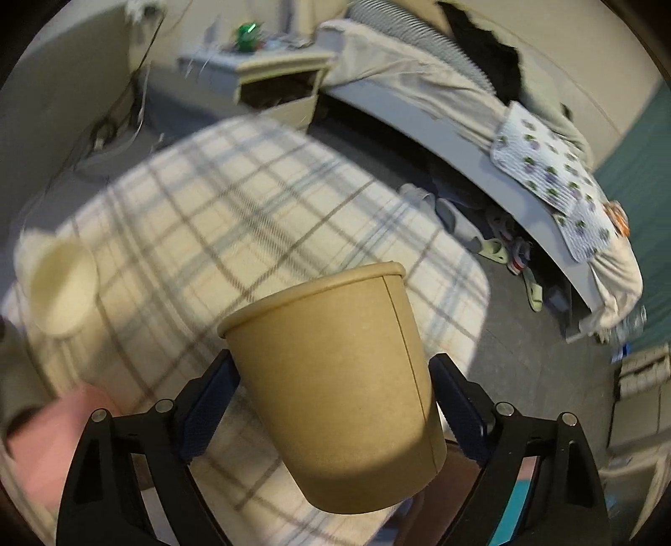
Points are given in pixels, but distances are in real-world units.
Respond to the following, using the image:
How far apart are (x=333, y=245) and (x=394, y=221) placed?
77mm

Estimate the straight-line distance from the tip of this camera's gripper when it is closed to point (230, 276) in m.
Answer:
0.104

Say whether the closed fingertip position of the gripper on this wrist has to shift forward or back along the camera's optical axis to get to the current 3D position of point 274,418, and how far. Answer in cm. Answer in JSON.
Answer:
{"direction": "back", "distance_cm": 5.0}

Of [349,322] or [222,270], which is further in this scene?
[222,270]

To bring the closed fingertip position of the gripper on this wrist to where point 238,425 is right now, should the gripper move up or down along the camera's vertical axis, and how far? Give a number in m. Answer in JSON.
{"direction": "down", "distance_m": 0.053}

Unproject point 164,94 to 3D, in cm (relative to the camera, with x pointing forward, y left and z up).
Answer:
(39.1, 41.0, 45.1)

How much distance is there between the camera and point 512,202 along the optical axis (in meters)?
0.804

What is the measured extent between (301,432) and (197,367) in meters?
0.107

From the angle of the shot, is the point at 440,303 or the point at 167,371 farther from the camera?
the point at 440,303

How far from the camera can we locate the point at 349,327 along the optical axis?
76mm

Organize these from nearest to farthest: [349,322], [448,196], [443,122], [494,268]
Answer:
[349,322] → [443,122] → [494,268] → [448,196]

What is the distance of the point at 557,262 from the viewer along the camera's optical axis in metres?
0.807

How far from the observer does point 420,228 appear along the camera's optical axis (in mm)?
260

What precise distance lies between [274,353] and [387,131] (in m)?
1.374

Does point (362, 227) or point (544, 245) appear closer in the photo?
point (362, 227)

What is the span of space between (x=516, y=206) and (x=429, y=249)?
34.20 inches

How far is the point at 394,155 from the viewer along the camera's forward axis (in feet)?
3.934

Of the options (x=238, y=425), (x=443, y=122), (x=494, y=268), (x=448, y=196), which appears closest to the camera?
(x=238, y=425)

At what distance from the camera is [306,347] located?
7.4 cm

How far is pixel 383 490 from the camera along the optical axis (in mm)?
69

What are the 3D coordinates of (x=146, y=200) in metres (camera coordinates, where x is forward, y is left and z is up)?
(0.190, 0.180, 0.078)

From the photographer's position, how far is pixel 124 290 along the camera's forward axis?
15.0 cm

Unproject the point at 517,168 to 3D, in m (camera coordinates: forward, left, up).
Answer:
(0.702, -0.661, 0.414)

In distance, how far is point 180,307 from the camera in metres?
0.160

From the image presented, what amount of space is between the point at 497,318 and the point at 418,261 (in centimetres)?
89.2

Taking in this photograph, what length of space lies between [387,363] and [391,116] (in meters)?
1.063

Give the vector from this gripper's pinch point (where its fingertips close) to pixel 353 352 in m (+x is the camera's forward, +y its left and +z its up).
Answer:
(-0.054, -0.004, 0.016)
